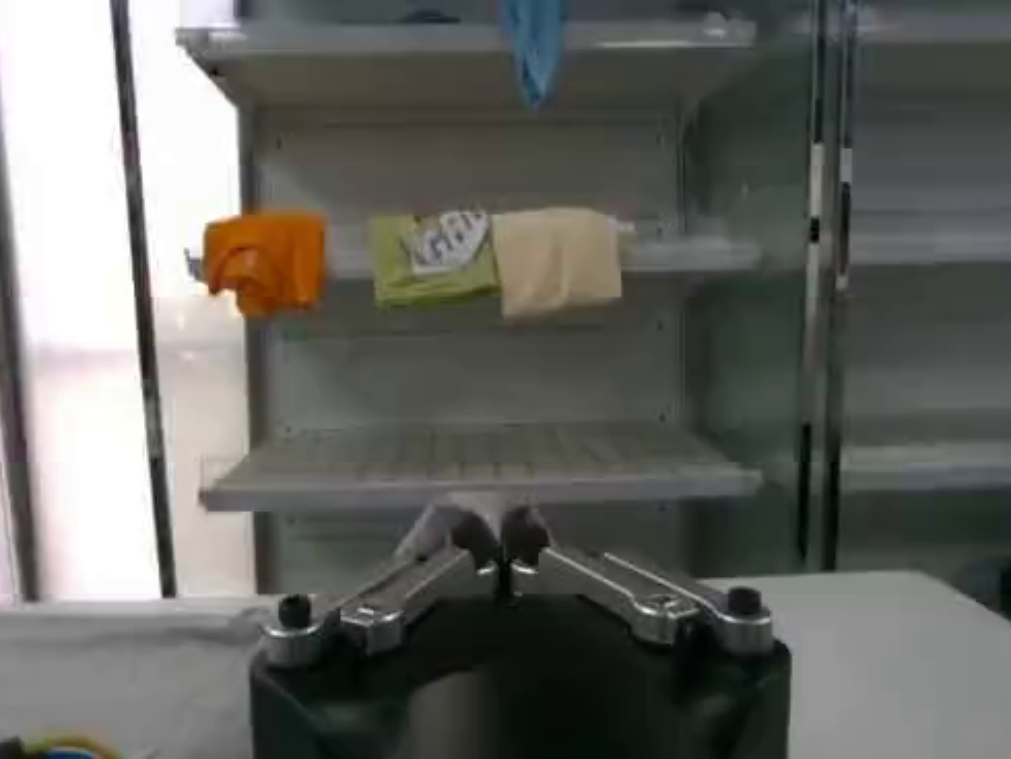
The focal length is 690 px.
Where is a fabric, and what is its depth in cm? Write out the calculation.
Pixel: (558, 244)
Edge pixels: (498, 267), (617, 254)
Span in pixels = √((617 - 498)² + (267 - 254)²) = 120 px
Real span ≈ 18.4 cm
Distance from the camera = focal length · real span / span in pixels = 690 · 18.4 / 120 = 105.8 cm
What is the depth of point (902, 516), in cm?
146.9
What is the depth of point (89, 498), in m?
1.718
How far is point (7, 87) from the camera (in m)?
1.599
